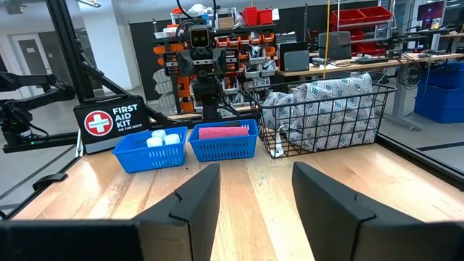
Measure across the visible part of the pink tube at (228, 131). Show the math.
Real size ≈ 10.7 cm
Opposite edges: (198, 133), (248, 130)
Size in the image = √((248 − 198)² + (133 − 130)²) = 50 px
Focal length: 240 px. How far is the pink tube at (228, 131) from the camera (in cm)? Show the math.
Distance = focal length × real size ÷ size in the image = 240 × 10.7 ÷ 50 = 51.4 cm
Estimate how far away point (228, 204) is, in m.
0.375
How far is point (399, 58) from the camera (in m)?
2.333
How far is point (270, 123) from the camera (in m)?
0.607
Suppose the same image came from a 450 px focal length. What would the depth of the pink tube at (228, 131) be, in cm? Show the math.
Distance = focal length × real size ÷ size in the image = 450 × 10.7 ÷ 50 = 96.3 cm
